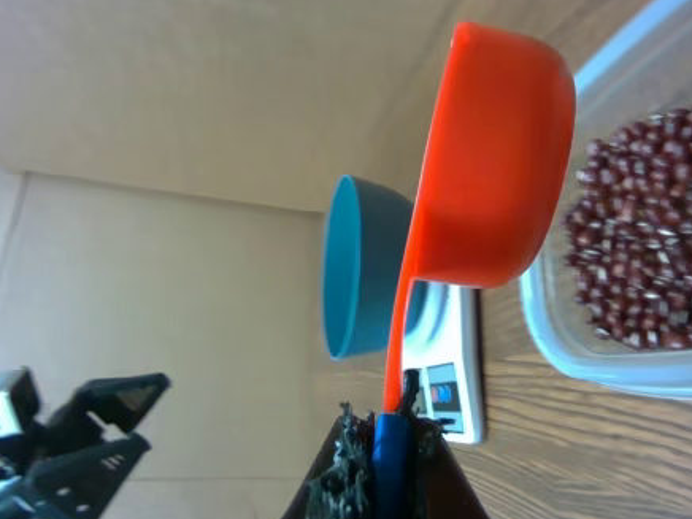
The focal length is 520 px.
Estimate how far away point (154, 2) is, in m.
0.55
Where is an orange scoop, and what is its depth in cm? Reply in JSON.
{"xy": [499, 138], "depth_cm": 10.0}
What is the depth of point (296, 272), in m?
1.24
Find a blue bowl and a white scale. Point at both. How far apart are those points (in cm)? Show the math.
Blue bowl: pixel (369, 210), depth ≈ 40.7 cm
White scale: pixel (443, 338), depth ≈ 43.2 cm
Gap in the image plane ≈ 12.2 cm
Depth gap = 43.2 − 40.7 = 2.5 cm
Distance = √(gap in the image plane² + depth gap²) = √(12.2² + 2.5²) = 12.5 cm
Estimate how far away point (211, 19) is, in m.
0.57
